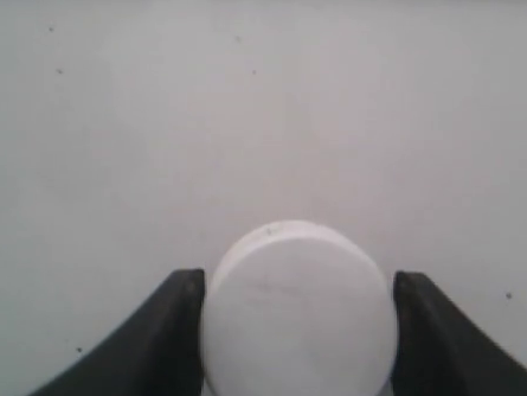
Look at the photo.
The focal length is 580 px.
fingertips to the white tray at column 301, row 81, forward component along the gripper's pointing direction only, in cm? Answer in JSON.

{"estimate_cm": 3.9}

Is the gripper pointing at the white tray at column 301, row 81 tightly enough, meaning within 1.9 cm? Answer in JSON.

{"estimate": false}

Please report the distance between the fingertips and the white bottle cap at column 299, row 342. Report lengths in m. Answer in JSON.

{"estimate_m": 0.022}

